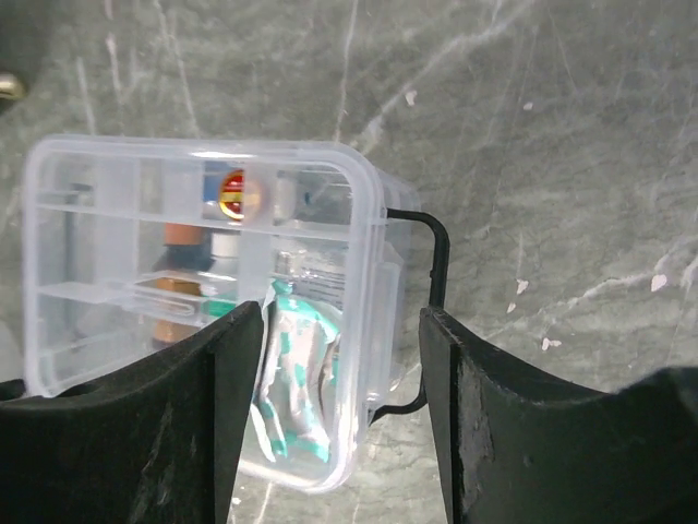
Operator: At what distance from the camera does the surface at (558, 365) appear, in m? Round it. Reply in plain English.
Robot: From the lens, the surface at (558, 365) is about 0.28 m away.
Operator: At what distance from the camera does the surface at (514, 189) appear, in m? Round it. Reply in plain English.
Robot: From the lens, the surface at (514, 189) is about 0.28 m away.
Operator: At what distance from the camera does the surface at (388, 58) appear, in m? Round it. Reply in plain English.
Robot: From the lens, the surface at (388, 58) is about 0.30 m away.
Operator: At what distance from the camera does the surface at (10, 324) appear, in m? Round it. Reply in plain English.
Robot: From the lens, the surface at (10, 324) is about 0.45 m away.
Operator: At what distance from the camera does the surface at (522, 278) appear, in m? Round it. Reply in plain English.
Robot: From the lens, the surface at (522, 278) is about 0.28 m away.
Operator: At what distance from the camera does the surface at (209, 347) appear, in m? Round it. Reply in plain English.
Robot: From the lens, the surface at (209, 347) is about 0.10 m away.
